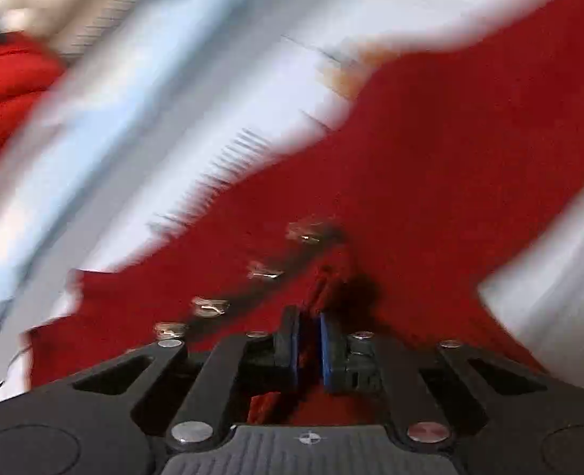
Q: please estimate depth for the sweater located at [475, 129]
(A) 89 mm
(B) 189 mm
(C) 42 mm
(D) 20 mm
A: B
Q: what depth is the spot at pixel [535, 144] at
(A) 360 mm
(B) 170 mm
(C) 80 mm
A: B
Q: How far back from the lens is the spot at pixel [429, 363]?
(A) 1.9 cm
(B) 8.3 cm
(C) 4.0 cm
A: B
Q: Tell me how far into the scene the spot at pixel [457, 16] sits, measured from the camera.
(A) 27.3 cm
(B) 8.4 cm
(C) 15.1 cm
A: A
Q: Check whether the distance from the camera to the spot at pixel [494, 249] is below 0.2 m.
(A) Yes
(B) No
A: A
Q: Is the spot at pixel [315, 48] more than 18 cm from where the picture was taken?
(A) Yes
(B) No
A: A
